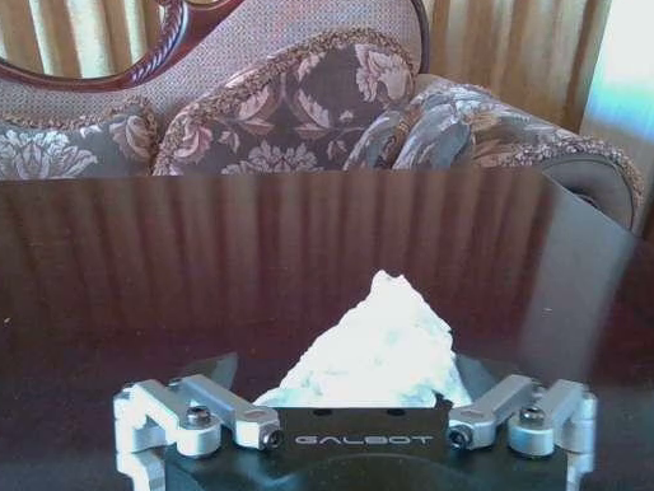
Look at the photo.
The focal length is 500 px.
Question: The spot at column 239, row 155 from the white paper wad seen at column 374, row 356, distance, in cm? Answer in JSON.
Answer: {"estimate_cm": 117.7}

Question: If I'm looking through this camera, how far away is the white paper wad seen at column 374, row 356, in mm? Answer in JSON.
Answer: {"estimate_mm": 233}

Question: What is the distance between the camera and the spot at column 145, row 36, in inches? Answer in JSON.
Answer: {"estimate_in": 76.8}

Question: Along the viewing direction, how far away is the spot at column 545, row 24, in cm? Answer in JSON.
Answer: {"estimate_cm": 219.9}

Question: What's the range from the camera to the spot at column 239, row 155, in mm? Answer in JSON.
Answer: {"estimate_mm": 1344}

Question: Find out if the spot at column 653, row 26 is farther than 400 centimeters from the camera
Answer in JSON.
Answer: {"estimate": false}

